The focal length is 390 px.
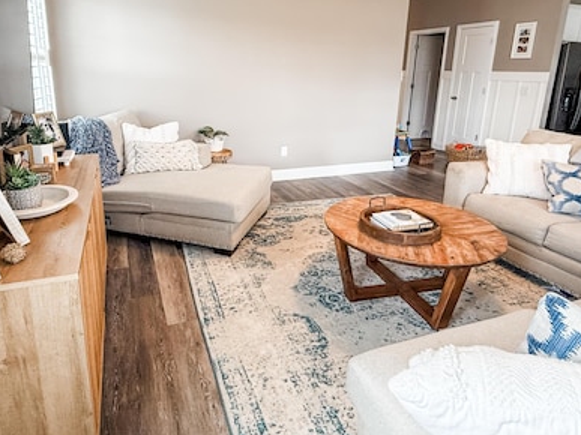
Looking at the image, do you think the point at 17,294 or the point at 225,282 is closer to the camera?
the point at 17,294

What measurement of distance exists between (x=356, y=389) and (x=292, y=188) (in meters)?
3.24

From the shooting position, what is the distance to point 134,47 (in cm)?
346

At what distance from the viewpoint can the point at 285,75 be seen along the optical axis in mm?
4213

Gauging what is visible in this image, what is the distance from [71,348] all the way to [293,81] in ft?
12.4

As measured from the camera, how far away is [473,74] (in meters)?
5.68

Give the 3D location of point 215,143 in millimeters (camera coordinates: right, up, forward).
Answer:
(-770, 768, 3771)

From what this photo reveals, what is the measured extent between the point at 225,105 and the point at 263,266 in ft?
6.95

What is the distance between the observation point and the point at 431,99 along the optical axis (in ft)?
24.0

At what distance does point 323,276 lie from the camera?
102 inches

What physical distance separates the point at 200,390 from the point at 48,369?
0.73 m

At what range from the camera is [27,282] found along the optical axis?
3.31 ft

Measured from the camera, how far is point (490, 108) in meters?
5.54

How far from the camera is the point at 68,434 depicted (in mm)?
1214

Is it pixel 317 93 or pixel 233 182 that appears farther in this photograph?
pixel 317 93

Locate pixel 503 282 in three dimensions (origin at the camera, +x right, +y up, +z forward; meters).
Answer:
(1.33, -0.38, 2.65)

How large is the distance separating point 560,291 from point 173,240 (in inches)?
99.1

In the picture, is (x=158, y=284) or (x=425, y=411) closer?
(x=425, y=411)

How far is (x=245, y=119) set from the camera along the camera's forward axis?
4.17 m

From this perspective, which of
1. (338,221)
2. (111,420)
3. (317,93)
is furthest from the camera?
(317,93)

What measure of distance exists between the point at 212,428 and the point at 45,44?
3.22 meters

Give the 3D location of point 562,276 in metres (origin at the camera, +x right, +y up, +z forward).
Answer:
(1.56, -0.31, 2.46)

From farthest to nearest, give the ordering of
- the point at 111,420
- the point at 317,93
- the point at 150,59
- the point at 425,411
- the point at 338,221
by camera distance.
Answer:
the point at 317,93 > the point at 150,59 > the point at 338,221 > the point at 111,420 > the point at 425,411
